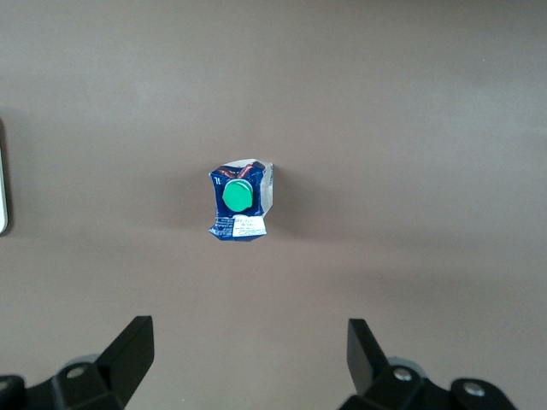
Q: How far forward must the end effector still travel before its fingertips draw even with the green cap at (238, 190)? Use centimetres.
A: 19.0 centimetres in the pointing direction.
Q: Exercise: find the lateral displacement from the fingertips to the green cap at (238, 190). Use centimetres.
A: My estimate is 2.7 centimetres left.
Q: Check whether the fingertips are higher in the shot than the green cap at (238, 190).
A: No.
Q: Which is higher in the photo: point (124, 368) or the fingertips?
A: In the photo, the fingertips appear higher than point (124, 368).
